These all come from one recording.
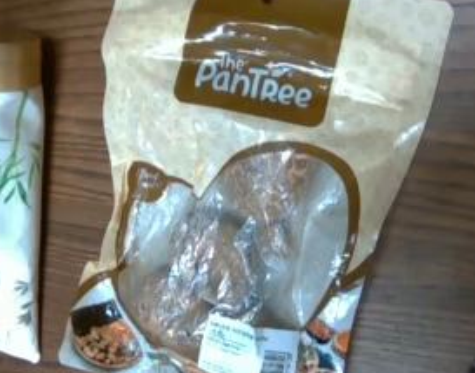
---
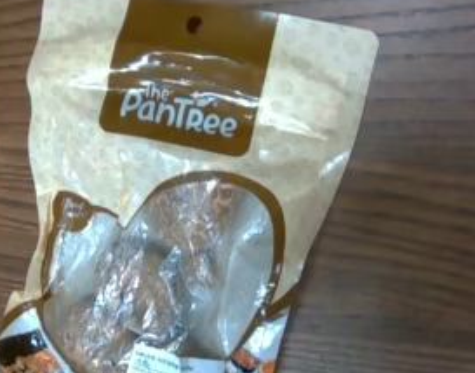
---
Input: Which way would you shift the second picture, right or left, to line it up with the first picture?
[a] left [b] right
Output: b
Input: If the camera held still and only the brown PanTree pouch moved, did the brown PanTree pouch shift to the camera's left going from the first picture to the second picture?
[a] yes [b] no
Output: a
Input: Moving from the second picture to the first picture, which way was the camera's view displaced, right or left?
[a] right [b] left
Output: b
